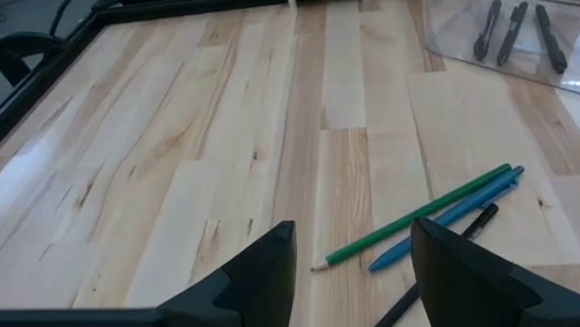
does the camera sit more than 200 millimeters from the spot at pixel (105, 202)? yes
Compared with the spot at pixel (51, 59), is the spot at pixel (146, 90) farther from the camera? no
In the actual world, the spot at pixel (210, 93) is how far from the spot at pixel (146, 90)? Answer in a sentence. The 3D distance between the spot at pixel (210, 93) and the spot at pixel (146, 90) comes to 88 millimeters.
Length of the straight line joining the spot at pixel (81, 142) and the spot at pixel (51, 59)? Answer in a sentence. The distance separating the spot at pixel (81, 142) and the spot at pixel (51, 59) is roughly 201 millimeters.
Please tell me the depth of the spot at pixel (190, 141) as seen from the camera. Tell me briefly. The spot at pixel (190, 141) sits 380 millimeters from the camera.
